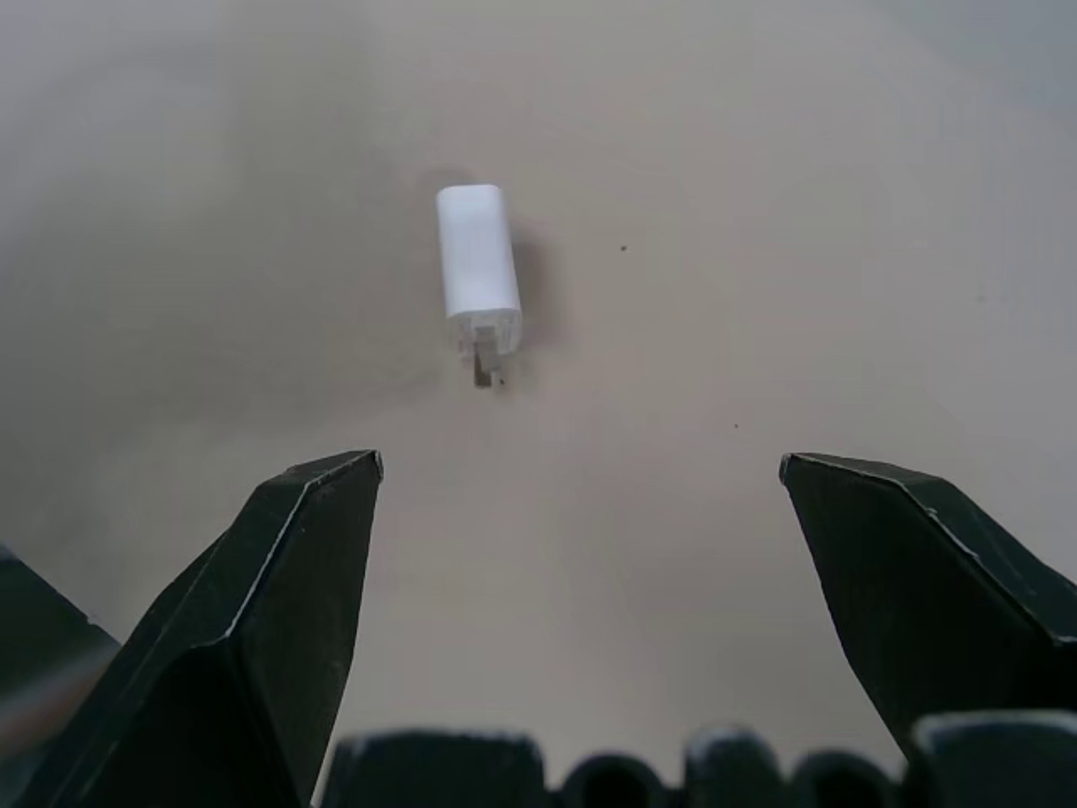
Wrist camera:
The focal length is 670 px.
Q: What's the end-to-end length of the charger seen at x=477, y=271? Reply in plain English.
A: In real life, the charger seen at x=477, y=271 is about 2.7 inches long.
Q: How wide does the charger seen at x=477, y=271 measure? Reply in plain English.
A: The charger seen at x=477, y=271 is roughly 0.9 inches across.
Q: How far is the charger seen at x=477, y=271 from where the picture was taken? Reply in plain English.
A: Looking through the camera, the charger seen at x=477, y=271 is about 8.4 inches away.
